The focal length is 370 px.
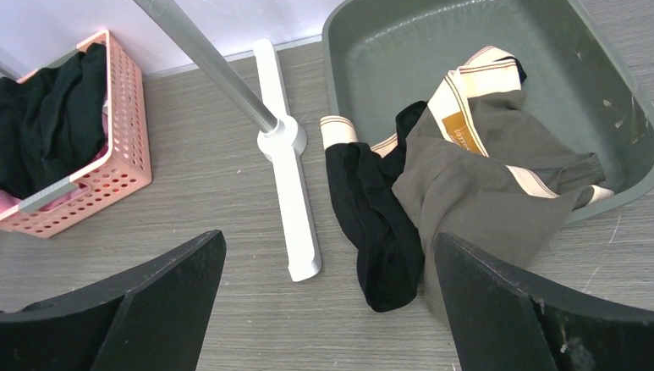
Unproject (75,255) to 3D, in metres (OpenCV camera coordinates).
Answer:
(-0.353, 0.099, 0.514)

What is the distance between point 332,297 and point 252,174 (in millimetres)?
195

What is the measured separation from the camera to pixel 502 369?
8.9 centimetres

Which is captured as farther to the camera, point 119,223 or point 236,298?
point 119,223

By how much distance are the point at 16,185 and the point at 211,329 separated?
13.21 inches

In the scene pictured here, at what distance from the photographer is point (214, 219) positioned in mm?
461

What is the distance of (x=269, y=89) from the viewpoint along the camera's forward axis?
1.669ft

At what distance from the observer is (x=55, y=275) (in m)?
0.51

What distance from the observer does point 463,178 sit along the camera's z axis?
29.9cm

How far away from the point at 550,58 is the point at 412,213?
258 millimetres

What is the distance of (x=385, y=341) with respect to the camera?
0.33 metres

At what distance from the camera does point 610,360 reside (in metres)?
0.06

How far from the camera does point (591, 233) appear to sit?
1.027ft

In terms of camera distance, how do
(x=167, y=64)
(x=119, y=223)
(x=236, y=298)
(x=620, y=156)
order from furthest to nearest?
(x=167, y=64), (x=119, y=223), (x=236, y=298), (x=620, y=156)

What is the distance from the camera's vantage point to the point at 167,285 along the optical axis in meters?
0.10

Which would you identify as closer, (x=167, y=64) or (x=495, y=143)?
(x=495, y=143)

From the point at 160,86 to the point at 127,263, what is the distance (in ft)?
1.03

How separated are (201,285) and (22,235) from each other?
0.62 metres

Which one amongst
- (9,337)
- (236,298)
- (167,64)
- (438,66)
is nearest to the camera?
(9,337)

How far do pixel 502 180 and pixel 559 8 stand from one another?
0.21 metres

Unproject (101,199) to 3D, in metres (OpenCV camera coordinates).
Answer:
(-0.318, 0.020, 0.519)

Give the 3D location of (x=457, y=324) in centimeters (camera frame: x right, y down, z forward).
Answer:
(4.4, 4.7, 12.2)

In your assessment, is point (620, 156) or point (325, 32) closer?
point (620, 156)
